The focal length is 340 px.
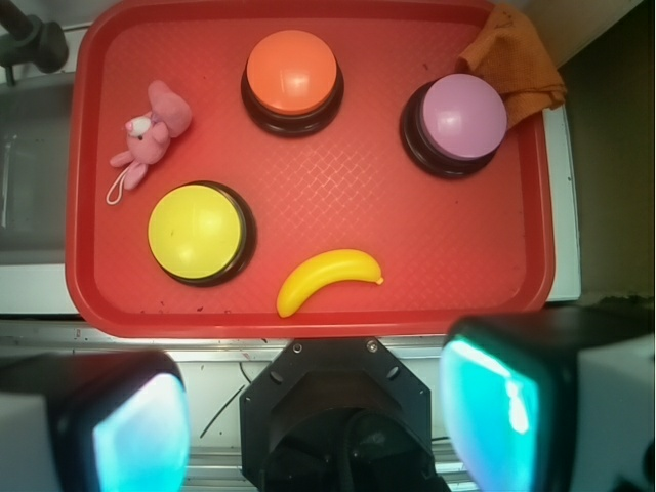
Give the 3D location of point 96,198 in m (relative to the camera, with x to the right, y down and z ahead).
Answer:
(-0.189, -0.046, 0.288)

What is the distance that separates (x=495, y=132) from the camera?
270 millimetres

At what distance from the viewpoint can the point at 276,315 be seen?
285mm

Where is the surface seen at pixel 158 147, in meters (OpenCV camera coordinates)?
(-0.127, -0.086, 0.276)

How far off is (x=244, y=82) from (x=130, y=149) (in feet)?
0.362

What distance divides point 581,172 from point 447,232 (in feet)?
0.493

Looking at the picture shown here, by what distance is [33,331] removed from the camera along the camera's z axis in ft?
0.933

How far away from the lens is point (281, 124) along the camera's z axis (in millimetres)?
278

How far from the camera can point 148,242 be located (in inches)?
11.31

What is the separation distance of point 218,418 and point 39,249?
220mm

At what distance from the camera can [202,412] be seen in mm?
282

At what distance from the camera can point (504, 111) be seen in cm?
27.4

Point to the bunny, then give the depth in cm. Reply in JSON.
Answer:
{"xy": [152, 135], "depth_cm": 27.0}

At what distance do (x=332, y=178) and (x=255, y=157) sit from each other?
2.73 inches

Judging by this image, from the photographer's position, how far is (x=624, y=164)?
0.257 meters
